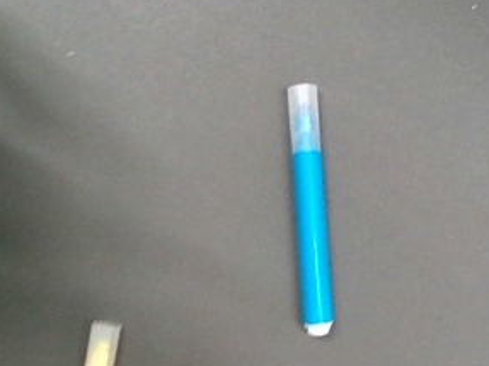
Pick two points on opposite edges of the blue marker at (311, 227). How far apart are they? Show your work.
Physical size: about 13.4 cm
Edge pixels: (302, 84), (319, 335)
Size in pixels = sqrt((319 - 302)^2 + (335 - 84)^2) = 252 px
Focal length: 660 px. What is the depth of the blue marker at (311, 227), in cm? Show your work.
Depth = focal length * physical size / size in pixels = 660 * 13.4 / 252 = 35.1 cm
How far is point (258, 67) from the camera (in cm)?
35.3
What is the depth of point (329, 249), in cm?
36.2
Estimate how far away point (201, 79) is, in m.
0.35
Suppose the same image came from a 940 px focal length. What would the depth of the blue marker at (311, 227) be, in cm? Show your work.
Depth = focal length * physical size / size in pixels = 940 * 13.4 / 252 = 50.0 cm
